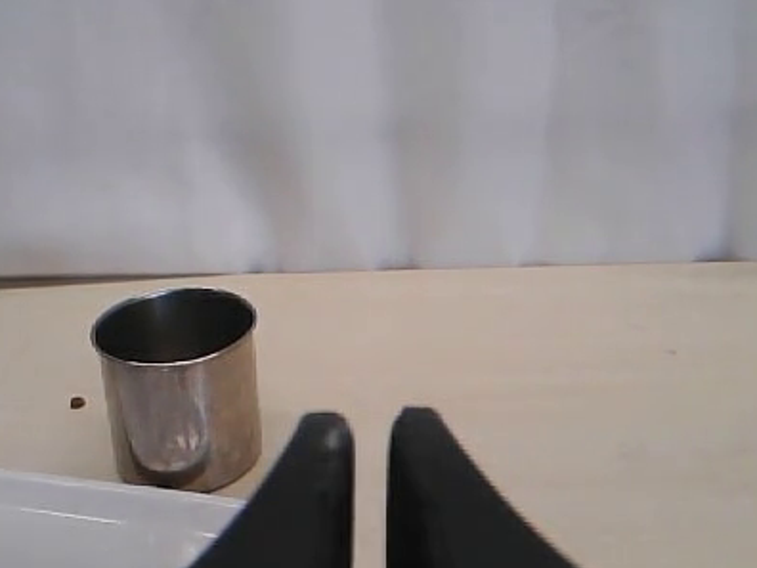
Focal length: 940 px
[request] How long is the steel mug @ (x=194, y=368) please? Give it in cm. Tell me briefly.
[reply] The length of the steel mug @ (x=194, y=368) is about 10.9 centimetres.
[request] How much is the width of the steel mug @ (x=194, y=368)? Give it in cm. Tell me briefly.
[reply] The estimated width of the steel mug @ (x=194, y=368) is 7.4 centimetres.
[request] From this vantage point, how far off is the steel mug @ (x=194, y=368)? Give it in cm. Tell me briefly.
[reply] Looking through the camera, the steel mug @ (x=194, y=368) is about 44.9 centimetres away.
